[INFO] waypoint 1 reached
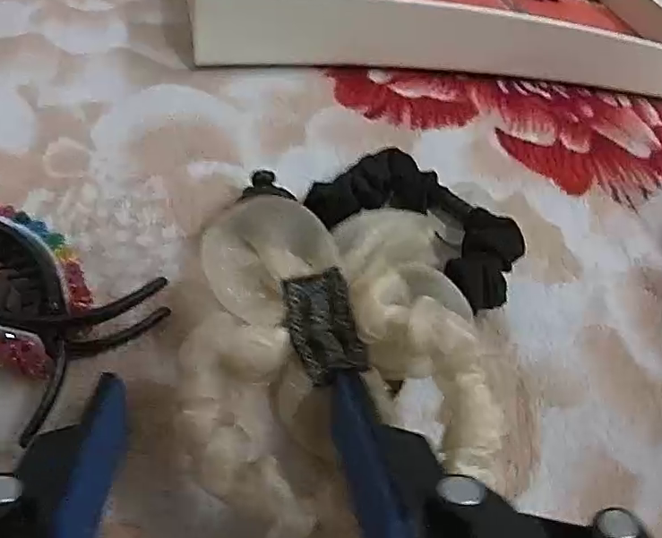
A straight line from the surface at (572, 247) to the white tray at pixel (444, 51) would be 11cm long.
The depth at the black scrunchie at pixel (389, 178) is 17cm.
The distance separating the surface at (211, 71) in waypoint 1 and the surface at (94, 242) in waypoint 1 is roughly 10cm.
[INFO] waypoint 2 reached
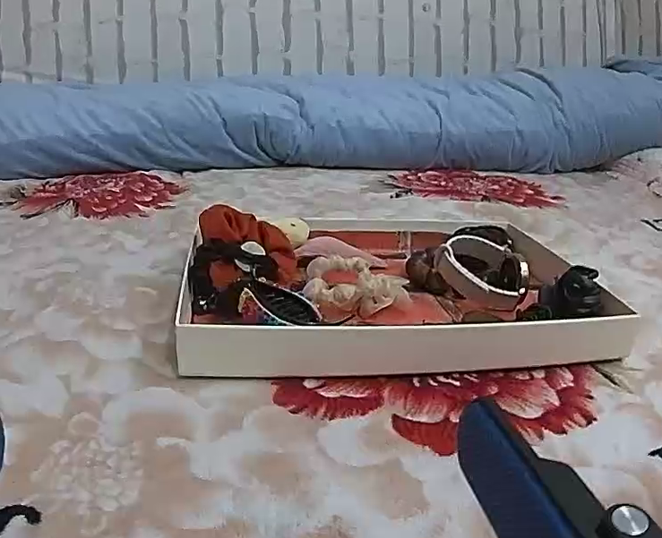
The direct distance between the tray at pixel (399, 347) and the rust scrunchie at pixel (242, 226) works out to 18cm.
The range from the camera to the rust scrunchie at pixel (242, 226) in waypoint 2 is 45cm.
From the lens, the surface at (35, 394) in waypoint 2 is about 28cm away.
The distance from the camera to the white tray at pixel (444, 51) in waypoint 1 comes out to 23cm.
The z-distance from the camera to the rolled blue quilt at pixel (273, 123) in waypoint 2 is 92cm.
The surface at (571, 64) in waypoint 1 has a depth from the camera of 25cm.
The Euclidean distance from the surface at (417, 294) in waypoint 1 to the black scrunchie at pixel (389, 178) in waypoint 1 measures 6cm.
